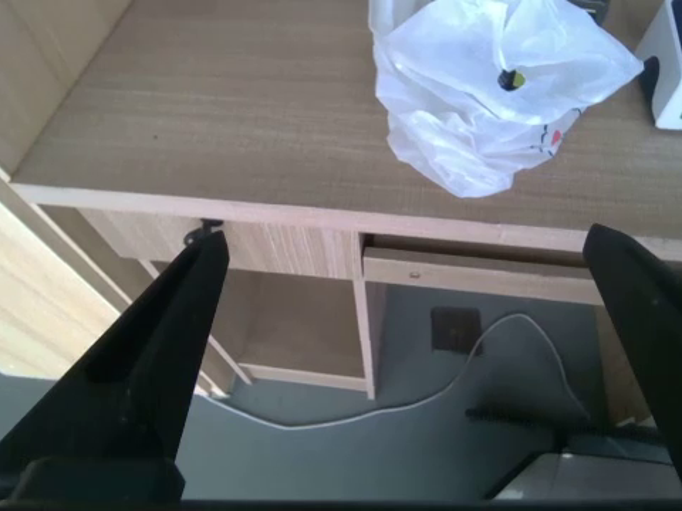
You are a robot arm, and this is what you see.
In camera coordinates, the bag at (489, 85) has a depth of 12.7in.
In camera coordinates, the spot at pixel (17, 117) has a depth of 16.6in.
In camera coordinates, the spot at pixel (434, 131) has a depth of 13.4in.
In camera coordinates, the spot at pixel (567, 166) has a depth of 15.4in.
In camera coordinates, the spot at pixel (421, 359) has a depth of 39.1in.
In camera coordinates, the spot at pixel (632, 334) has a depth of 4.0in.
